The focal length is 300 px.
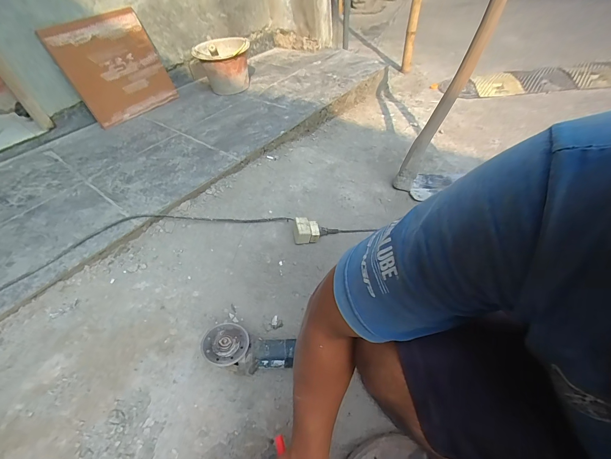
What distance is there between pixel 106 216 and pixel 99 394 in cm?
53.7

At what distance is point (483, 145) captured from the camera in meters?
1.327

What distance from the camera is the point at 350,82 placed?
1.536 m

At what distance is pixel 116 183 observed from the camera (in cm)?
108.2

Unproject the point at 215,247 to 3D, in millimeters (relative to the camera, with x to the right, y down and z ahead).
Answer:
(-270, 52, 897)

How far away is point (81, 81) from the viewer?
1.385 metres

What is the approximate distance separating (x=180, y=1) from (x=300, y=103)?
0.979 meters

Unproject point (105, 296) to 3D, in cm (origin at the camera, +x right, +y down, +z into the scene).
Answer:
(-52.4, 17.5, 78.9)

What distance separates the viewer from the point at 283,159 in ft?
3.844

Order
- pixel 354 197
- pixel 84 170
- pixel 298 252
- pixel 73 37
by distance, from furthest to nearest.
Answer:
pixel 73 37 → pixel 84 170 → pixel 354 197 → pixel 298 252

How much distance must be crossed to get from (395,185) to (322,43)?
4.774 ft

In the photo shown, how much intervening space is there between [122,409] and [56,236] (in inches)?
22.82

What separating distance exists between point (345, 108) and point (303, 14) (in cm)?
98.2

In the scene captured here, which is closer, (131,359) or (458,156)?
(131,359)

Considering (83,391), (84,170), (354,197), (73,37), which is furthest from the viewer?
(73,37)

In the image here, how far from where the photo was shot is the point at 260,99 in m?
1.487

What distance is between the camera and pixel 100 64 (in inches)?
55.47

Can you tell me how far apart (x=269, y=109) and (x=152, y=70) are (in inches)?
27.02

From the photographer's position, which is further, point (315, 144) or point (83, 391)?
point (315, 144)

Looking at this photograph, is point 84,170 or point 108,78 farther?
point 108,78

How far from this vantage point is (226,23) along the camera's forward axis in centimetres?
186.7

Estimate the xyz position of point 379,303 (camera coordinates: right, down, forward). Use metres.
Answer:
(0.065, 0.065, 0.264)

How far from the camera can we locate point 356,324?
11.22 inches
